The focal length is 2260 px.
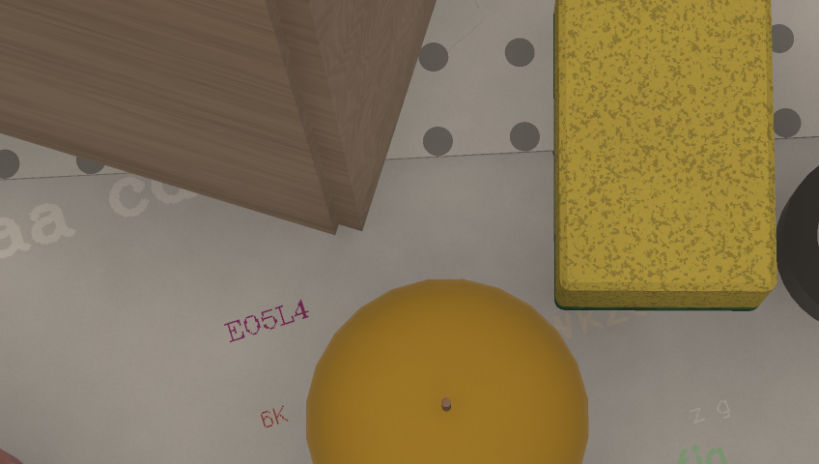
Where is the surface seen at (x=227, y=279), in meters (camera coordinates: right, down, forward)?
(-0.054, 0.014, 0.670)

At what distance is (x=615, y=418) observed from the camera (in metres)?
0.660

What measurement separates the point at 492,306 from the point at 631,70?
3.24 inches

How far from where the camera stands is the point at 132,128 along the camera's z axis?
60.1 cm

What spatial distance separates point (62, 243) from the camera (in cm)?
67.3

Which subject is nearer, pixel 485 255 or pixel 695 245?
pixel 695 245

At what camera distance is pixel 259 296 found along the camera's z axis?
2.194 ft

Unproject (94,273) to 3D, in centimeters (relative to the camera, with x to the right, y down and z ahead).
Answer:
(-9.4, 1.2, 67.1)

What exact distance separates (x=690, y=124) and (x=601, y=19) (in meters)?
0.039

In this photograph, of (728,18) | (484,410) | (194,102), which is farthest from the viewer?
(728,18)

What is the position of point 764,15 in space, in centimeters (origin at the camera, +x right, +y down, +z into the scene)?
(10.0, -6.1, 63.8)

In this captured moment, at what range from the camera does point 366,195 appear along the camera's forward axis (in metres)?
0.651

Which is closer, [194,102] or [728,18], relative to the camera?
[194,102]

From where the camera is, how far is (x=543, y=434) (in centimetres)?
59.6

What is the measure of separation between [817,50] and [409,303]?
15.9cm

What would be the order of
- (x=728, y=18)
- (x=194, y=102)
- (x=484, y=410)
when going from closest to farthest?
(x=194, y=102)
(x=484, y=410)
(x=728, y=18)

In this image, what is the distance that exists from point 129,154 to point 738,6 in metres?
0.177

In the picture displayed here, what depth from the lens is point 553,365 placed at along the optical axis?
23.76 inches

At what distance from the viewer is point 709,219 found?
62.8cm

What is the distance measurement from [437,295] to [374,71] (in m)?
0.068

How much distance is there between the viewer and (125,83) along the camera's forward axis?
1.794 feet

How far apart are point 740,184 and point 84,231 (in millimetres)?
194
